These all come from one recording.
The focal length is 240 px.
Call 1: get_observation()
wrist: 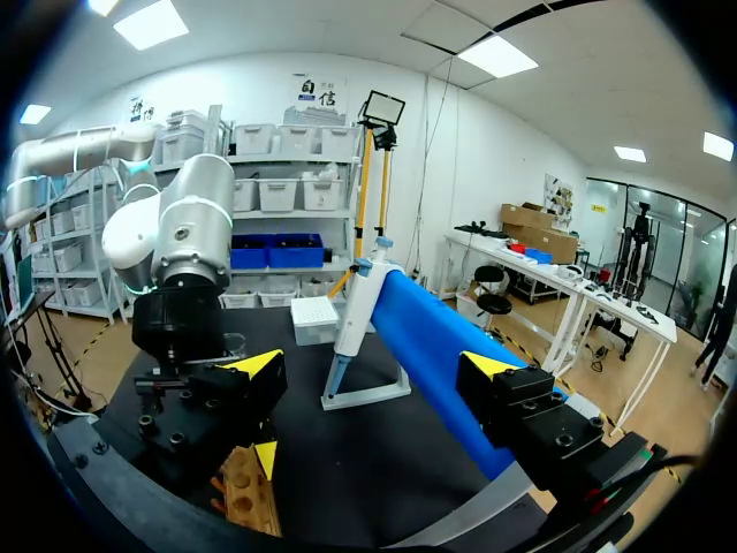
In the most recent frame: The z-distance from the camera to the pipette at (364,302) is 0.261 meters.
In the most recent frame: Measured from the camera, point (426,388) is 0.167 meters away.
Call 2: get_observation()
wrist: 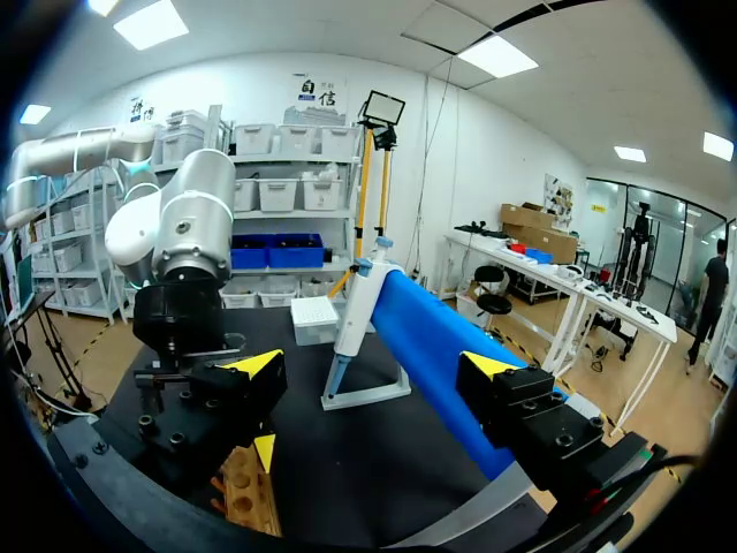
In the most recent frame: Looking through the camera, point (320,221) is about 2.273 meters away.
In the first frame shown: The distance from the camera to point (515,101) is 2.205 meters.
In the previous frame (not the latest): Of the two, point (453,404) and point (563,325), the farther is point (563,325).
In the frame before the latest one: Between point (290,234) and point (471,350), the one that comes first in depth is point (471,350).
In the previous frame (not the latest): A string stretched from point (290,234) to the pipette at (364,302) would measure 2.115 meters.
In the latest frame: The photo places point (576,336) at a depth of 1.833 meters.
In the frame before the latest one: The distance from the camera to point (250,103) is 1.677 meters.
